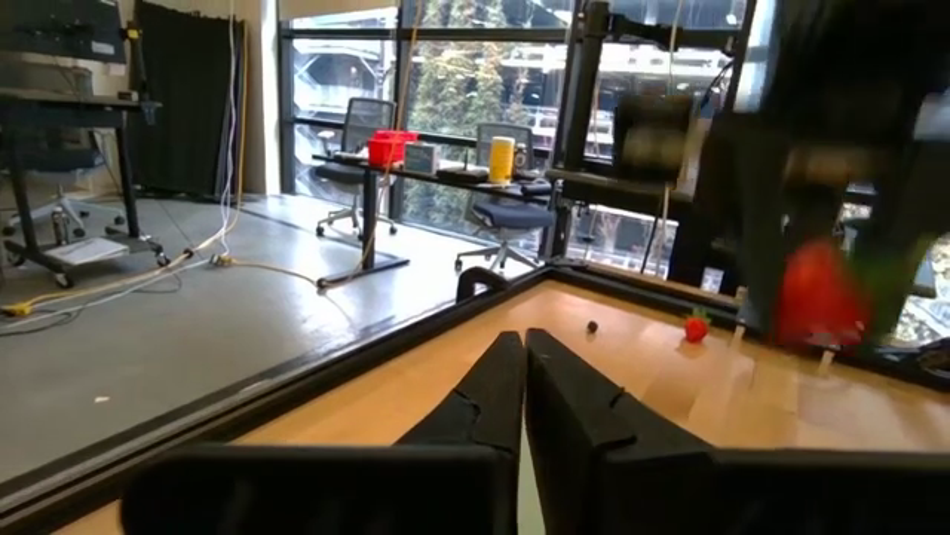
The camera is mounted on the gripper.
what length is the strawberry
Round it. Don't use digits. four centimetres
